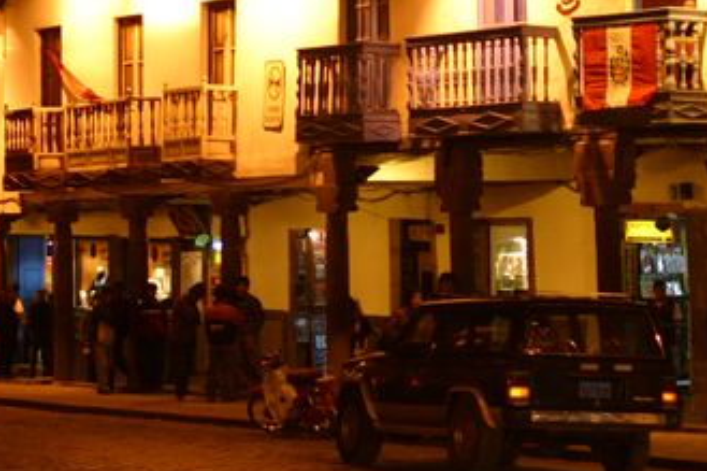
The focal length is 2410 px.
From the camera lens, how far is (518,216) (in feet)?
113

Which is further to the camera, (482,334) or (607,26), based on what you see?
(607,26)

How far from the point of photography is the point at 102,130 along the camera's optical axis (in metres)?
39.9

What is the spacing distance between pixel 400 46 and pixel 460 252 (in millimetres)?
3230

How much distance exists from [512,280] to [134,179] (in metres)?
7.37

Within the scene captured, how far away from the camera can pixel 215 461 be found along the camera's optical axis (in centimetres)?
2554

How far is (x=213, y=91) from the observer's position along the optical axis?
37.2 m

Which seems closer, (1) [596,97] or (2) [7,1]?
(1) [596,97]

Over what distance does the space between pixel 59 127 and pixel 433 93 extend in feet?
37.2

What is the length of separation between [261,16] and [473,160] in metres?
6.26

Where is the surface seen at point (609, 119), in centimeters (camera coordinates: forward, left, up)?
(2883, -307, 139)

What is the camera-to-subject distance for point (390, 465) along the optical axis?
2523 centimetres

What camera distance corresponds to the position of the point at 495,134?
3074cm

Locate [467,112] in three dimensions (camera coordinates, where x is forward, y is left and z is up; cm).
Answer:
(3110, -147, 158)

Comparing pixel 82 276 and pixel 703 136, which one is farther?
pixel 82 276

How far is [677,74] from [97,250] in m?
18.9

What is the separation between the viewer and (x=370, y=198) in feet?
122

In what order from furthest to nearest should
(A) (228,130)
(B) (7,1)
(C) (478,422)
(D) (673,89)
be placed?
(B) (7,1) > (A) (228,130) > (D) (673,89) > (C) (478,422)

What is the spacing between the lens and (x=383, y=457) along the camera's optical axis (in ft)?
86.9

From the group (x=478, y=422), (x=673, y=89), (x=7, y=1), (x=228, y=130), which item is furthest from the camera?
(x=7, y=1)

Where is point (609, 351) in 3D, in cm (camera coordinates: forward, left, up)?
(2318, -246, -112)

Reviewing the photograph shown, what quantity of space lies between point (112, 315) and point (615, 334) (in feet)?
55.7

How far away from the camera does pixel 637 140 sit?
2946cm
